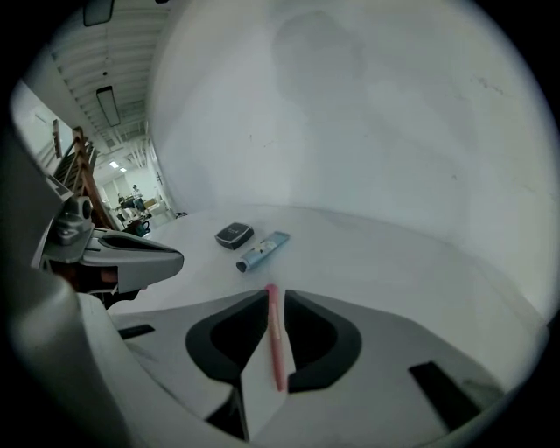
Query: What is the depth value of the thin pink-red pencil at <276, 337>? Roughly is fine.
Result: 11 cm.
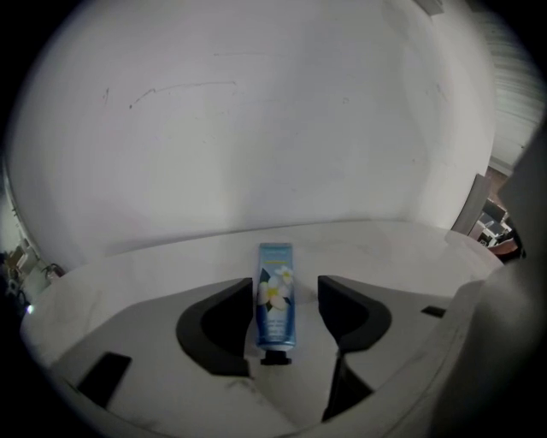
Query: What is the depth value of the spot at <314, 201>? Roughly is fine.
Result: 17 cm.
